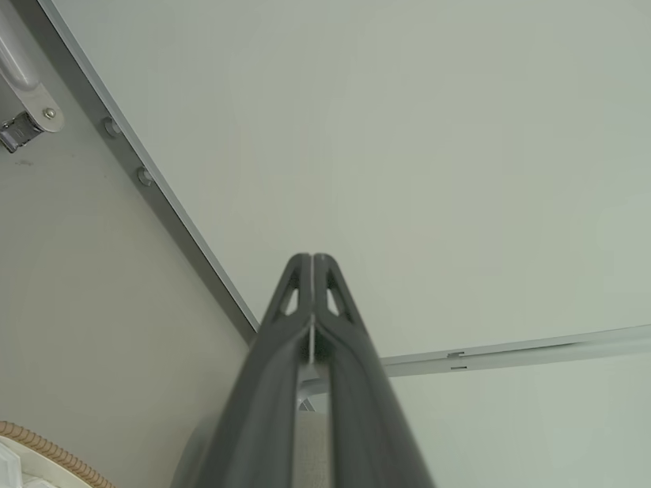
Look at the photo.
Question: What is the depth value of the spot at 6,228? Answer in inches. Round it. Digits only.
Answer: 18

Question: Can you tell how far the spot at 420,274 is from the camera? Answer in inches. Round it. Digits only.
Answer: 28

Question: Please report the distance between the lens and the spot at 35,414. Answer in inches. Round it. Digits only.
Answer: 17

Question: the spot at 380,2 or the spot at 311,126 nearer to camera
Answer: spot at 380,2

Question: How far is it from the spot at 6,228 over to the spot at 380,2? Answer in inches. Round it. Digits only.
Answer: 21

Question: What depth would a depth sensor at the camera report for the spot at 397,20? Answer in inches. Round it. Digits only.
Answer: 19

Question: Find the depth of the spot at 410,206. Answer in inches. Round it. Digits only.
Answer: 25

